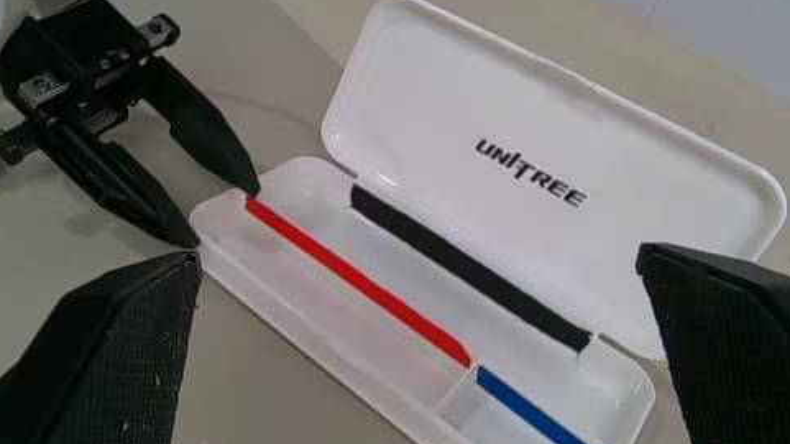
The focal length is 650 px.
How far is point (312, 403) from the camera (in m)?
0.228
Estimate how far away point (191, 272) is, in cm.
9.8
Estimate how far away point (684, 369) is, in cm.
8.9
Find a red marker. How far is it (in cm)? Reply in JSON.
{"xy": [381, 296], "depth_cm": 26.8}
